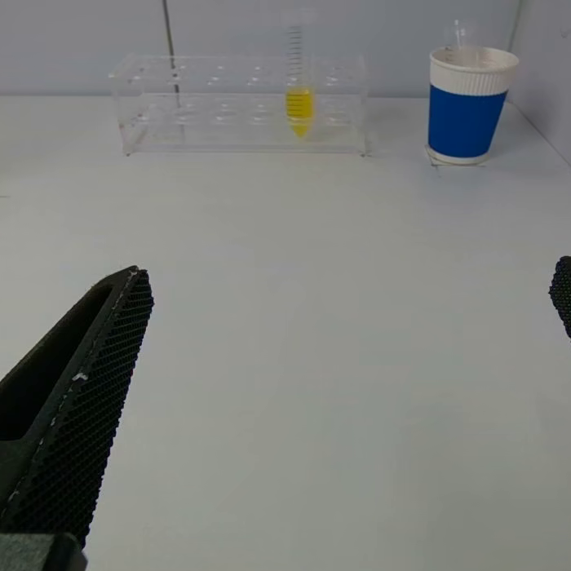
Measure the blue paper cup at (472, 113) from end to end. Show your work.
Physical span ≈ 11.0 cm
Edge pixels: (471, 164), (474, 46)
Span in pixels = √((474 - 471)² + (164 - 46)²) = 118 px
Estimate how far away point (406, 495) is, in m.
0.233
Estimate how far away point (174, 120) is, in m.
0.518
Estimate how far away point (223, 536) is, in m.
0.218
